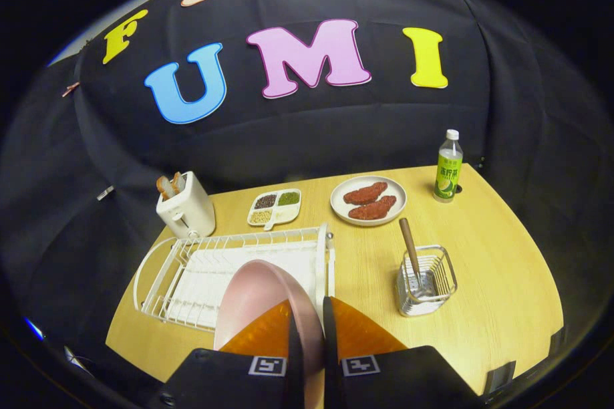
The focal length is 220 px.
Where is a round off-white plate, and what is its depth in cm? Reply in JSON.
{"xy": [364, 181], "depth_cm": 62.3}
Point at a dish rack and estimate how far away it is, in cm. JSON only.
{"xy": [204, 261], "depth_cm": 50.4}
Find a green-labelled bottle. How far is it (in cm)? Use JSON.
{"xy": [450, 159], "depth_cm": 42.4}
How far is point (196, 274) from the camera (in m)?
0.47
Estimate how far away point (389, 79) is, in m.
0.54
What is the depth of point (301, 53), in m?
0.48
